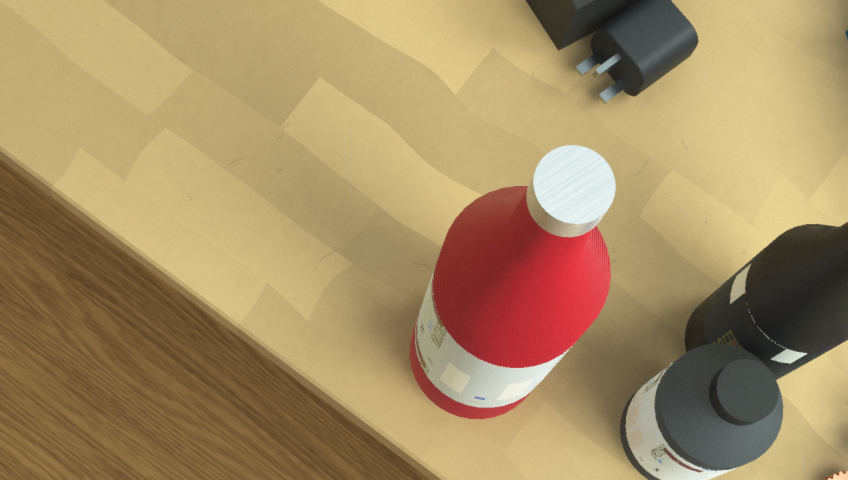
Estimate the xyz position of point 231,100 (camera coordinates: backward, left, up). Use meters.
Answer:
(-0.817, 0.114, 0.083)

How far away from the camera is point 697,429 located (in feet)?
2.213

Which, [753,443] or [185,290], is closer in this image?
[753,443]

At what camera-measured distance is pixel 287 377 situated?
1.470m

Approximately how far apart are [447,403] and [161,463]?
75.1 cm

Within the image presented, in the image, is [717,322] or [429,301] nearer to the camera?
[429,301]

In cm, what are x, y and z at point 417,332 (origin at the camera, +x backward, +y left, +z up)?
(-72.7, 0.3, -4.9)

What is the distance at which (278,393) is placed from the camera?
1.465 metres

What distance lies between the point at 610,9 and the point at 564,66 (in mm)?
44

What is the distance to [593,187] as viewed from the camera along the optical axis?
49.8 cm

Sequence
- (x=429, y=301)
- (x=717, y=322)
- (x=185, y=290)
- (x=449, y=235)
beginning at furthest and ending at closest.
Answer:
(x=185, y=290) → (x=717, y=322) → (x=429, y=301) → (x=449, y=235)

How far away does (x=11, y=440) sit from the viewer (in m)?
1.428

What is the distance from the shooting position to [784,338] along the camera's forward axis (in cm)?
67.1

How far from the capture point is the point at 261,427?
4.768 ft

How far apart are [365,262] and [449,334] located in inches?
6.73

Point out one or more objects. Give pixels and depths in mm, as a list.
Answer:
- plug (640, 46): 806 mm

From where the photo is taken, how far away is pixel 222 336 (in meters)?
1.477

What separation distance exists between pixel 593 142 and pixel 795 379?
18.2cm
